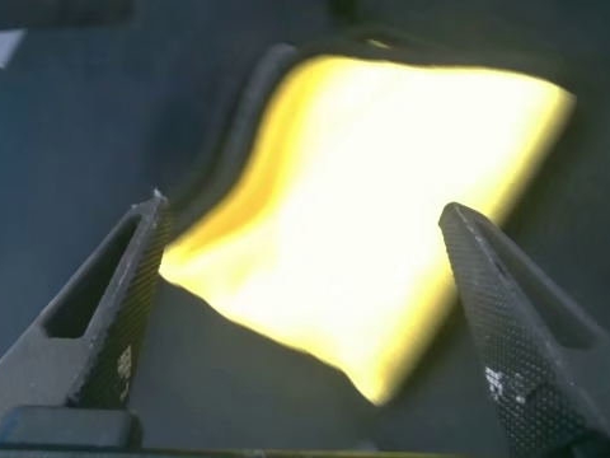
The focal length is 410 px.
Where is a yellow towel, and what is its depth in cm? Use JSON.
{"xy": [392, 139], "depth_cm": 19.7}
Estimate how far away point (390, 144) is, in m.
0.196
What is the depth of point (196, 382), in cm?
25.6
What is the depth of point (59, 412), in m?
0.065
